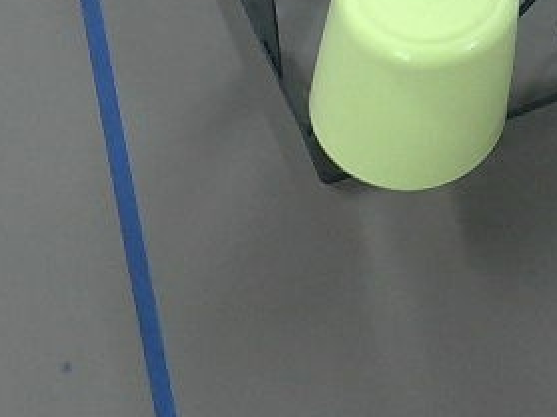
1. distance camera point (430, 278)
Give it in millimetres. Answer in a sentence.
The distance from the camera to point (430, 278) comes out to 453 millimetres.
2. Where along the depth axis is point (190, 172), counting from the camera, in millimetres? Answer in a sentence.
The distance between the lens and point (190, 172) is 463 millimetres.
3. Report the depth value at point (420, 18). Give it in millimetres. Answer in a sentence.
Relative to the camera, point (420, 18) sits at a depth of 308 millimetres.
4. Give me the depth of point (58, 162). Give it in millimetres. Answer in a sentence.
Measured from the camera, point (58, 162) is 465 millimetres away.
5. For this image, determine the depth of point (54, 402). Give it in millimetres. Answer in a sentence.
Point (54, 402) sits 448 millimetres from the camera.
